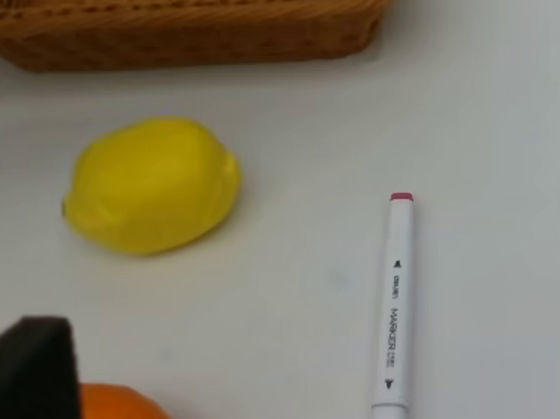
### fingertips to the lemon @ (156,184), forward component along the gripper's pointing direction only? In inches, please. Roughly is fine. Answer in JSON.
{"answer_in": 12}

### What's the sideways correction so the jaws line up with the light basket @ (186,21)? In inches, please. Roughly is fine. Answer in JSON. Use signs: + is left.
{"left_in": 4}

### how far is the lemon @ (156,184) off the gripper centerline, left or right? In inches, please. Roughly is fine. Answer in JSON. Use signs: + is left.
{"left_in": 4}

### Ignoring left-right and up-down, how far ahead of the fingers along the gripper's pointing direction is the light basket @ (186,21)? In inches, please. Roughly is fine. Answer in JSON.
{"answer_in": 15}

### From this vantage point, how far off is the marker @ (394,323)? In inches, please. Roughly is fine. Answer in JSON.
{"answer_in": 16}

